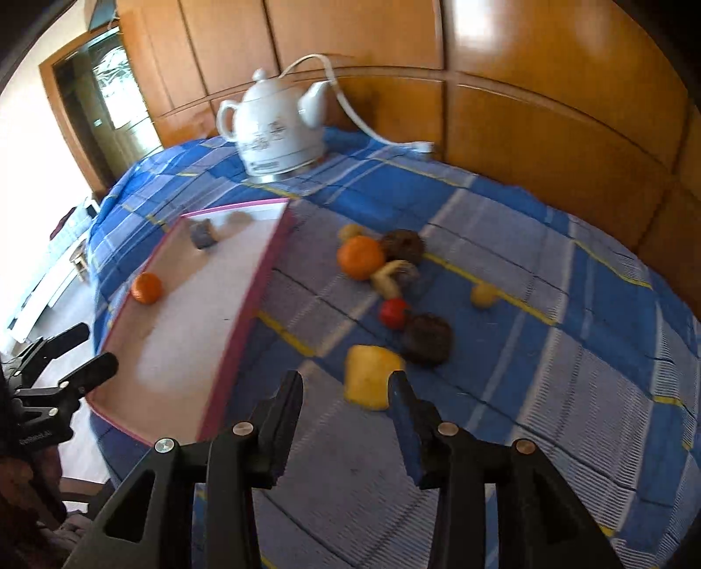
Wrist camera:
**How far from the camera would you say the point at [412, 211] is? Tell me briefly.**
Estimated at 31.3 centimetres.

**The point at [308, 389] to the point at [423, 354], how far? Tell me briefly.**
About 9.3 centimetres, straight-line.

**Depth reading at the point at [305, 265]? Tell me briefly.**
Somewhere near 27.9 centimetres.

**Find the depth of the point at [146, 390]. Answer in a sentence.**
It's roughly 21.0 centimetres from the lens.

